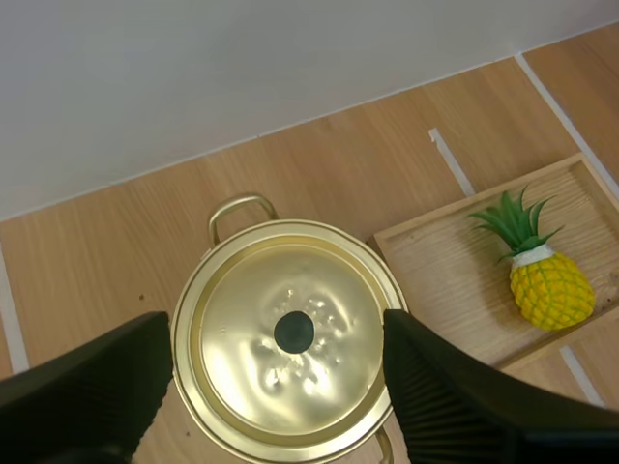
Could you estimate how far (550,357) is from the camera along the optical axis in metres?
0.355

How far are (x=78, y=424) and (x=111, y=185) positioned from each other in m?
0.345

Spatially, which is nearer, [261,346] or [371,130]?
[261,346]

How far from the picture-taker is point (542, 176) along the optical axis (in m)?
0.393

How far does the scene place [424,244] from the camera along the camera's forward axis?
37.1 centimetres

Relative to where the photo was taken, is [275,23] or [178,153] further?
[178,153]

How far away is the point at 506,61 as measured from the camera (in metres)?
0.471

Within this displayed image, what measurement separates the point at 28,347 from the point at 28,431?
0.328 metres

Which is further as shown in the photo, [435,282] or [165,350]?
[435,282]

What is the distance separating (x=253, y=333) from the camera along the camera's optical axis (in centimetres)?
26.6

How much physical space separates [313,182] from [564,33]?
1.277ft

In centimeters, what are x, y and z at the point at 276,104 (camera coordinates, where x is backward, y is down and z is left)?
(-36.1, -12.1, 3.9)

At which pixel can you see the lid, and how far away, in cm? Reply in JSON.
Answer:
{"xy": [243, 357], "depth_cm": 26.2}

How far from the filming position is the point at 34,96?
0.236 metres

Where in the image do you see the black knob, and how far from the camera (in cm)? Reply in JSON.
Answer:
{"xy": [295, 332], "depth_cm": 25.5}

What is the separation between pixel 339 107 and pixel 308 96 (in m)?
0.060

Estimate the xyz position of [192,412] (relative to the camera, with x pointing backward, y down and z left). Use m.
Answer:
(-0.247, 0.120, 0.082)

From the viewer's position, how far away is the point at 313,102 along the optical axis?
0.386 meters

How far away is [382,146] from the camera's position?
0.413 metres
